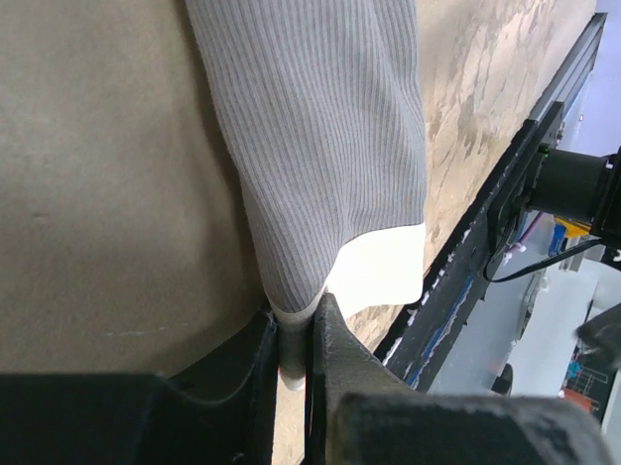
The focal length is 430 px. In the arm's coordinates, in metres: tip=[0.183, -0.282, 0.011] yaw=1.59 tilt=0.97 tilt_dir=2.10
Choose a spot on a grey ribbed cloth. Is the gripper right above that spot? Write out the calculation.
Grey ribbed cloth: pixel (310, 49)
Spot straight below the gripper: (284, 294)
Gap right in the picture ≈ -0.005 m, ignoring height (the point only appears right of the landing spot because of the viewpoint)
Gap up in the picture ≈ 0.081 m
Picture right, in the arm's axes = (cos(yaw), sin(yaw)) = (cos(1.59), sin(1.59)) = (-0.019, 1.000)
Picture up, in the arm's axes = (-sin(yaw), cos(yaw)) = (-1.000, -0.019)
Move = gap right × picture right + gap up × picture up = -0.005 × (-0.019, 1.000) + 0.081 × (-1.000, -0.019) = (-0.081, -0.007) m
Goal = tip + move = (0.183, -0.282) + (-0.081, -0.007) = (0.102, -0.289) m
Length of the move = √((-0.081)² + (-0.007)²) = 0.081 m
Lined up (within 0.02 m)? 0.081 ≥ 0.02, so no
